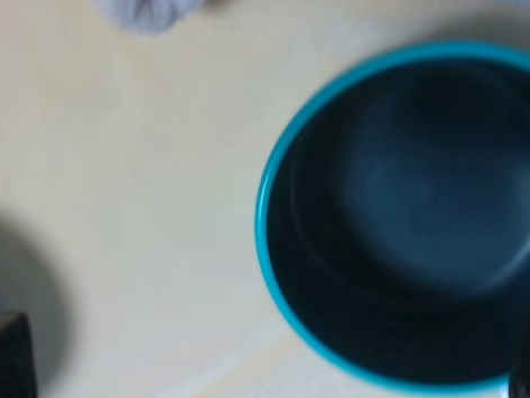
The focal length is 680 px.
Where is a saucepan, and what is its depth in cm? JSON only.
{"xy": [434, 210], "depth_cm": 26.4}
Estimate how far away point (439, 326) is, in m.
0.255
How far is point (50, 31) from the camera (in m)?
0.272
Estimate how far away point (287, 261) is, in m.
0.242
